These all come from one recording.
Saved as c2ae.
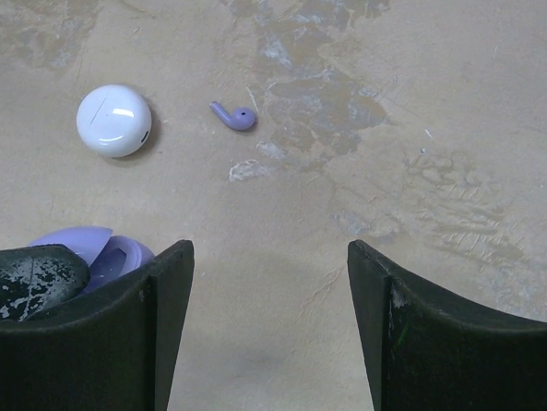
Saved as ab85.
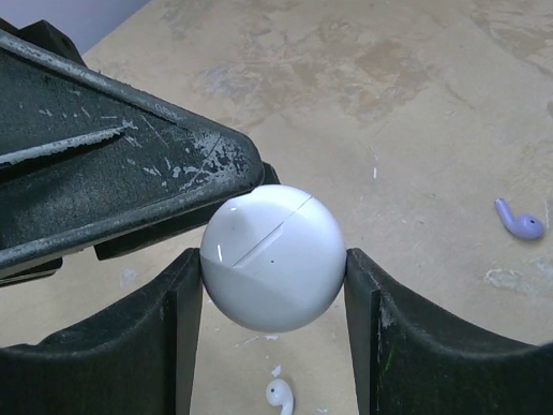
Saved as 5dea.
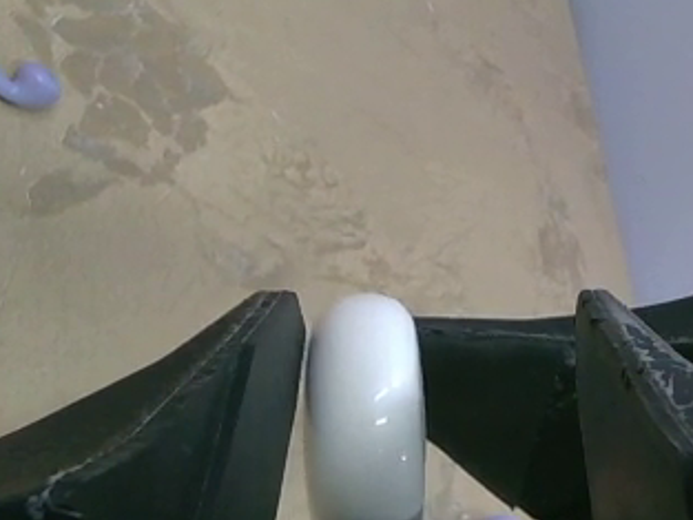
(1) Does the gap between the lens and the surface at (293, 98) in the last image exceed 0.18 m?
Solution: yep
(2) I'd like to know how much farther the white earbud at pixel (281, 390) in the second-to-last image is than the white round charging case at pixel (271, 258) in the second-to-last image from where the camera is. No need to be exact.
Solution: approx. 0.12 m
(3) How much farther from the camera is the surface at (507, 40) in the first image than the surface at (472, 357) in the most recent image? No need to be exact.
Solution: 0.07 m
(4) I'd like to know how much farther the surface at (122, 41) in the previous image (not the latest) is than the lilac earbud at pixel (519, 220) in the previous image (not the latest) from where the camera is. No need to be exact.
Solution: approx. 0.28 m
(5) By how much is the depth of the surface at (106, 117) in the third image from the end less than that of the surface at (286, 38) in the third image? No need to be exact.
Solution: 0.19 m
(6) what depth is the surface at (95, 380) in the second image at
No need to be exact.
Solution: approx. 0.06 m
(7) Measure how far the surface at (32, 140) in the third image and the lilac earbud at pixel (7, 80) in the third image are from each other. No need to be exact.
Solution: approx. 0.02 m
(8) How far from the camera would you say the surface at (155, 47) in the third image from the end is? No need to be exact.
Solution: approx. 0.27 m
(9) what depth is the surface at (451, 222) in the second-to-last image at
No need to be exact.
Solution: approx. 0.28 m
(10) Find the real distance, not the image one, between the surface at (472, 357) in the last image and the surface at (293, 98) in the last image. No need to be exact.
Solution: approx. 0.25 m
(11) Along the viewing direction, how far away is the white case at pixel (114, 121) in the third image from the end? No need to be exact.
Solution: approx. 0.24 m
